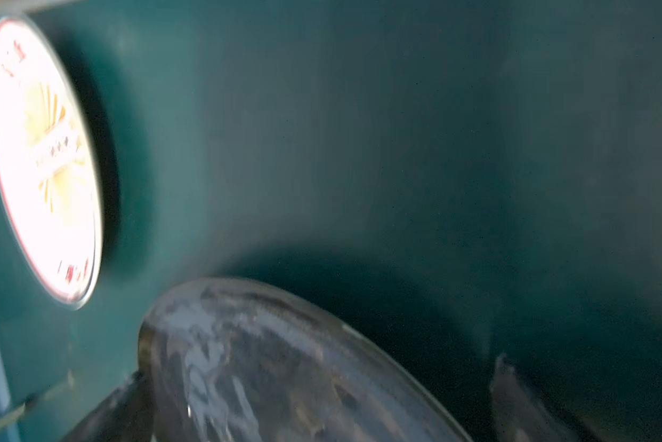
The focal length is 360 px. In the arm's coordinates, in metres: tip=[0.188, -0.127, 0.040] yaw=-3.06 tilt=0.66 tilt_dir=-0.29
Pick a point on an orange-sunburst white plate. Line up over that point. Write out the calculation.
Orange-sunburst white plate: at (43, 159)
Spot straight below the gripper: (373, 327)
Offset right in the picture ~ -0.259 m
Offset up in the picture ~ 0.028 m
Picture right, in the arm's axes = (cos(yaw), sin(yaw)) = (cos(-3.06), sin(-3.06)) = (-0.997, -0.082)
Picture up, in the arm's axes = (-sin(yaw), cos(yaw)) = (0.082, -0.997)
Move = offset right * picture right + offset up * picture up = -0.259 * (-0.997, -0.082) + 0.028 * (0.082, -0.997) = (0.261, -0.007) m
New position = tip + move = (0.188, -0.127) + (0.261, -0.007) = (0.449, -0.134) m
Distance to move = sqrt(0.261**2 + (-0.007)**2) = 0.261 m
Lined up before the move (within 0.02 m)? 0.261 >= 0.02, so no
